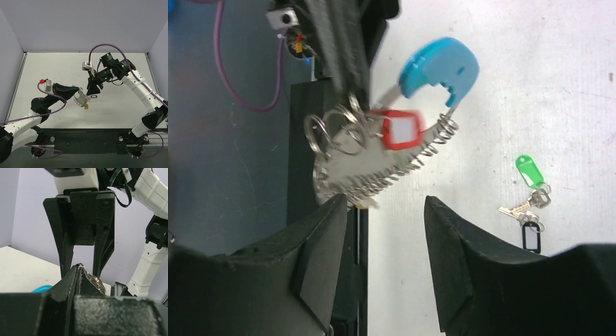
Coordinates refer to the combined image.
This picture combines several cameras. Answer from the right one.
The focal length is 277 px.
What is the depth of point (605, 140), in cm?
35.7
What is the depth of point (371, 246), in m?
0.445
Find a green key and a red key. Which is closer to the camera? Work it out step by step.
Green key: pixel (526, 170), depth: about 38.1 cm
Red key: pixel (402, 132), depth: about 13.3 cm
Compare the depths: 13.3 < 38.1
Closer: red key
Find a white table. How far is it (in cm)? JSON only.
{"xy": [560, 84], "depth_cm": 38.0}
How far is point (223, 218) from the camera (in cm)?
54.5
